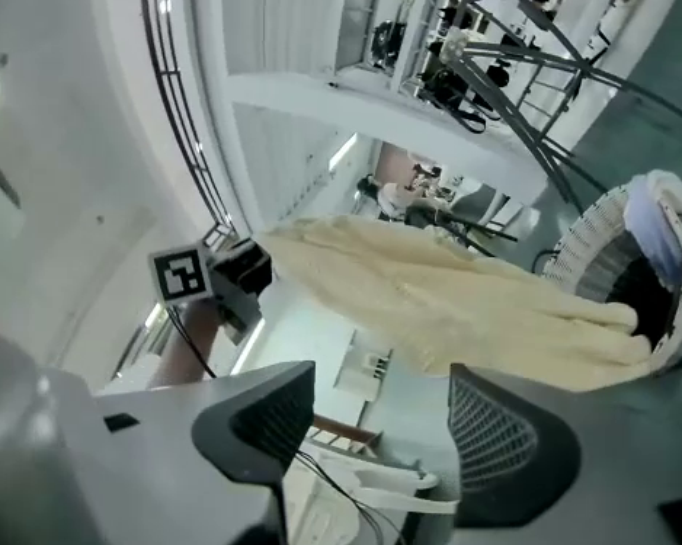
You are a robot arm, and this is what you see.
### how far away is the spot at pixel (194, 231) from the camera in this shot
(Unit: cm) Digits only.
476.5

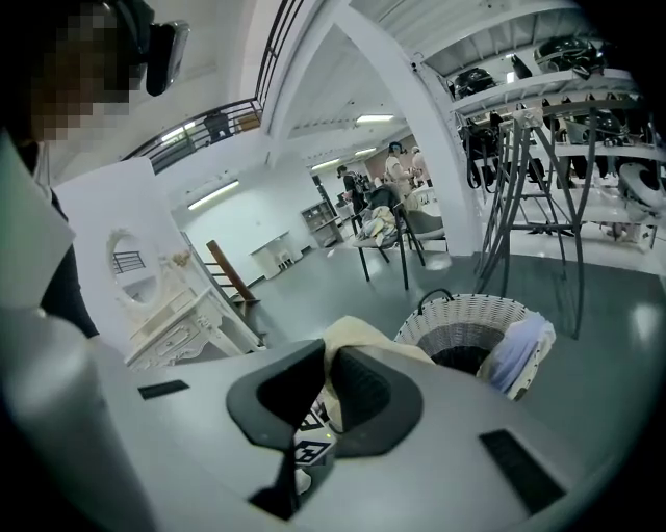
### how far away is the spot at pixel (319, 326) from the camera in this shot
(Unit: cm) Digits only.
130.8

